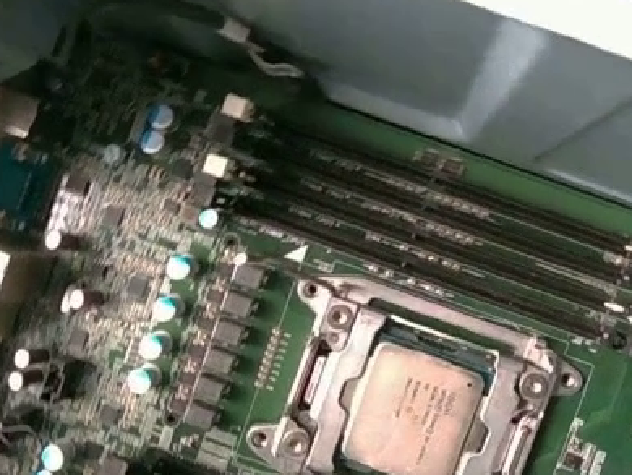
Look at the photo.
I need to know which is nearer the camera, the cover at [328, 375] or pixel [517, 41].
Pixel [517, 41]
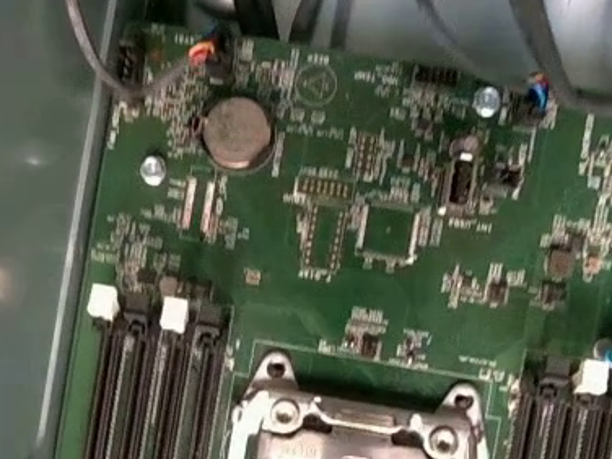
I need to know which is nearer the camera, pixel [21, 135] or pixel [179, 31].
Pixel [21, 135]
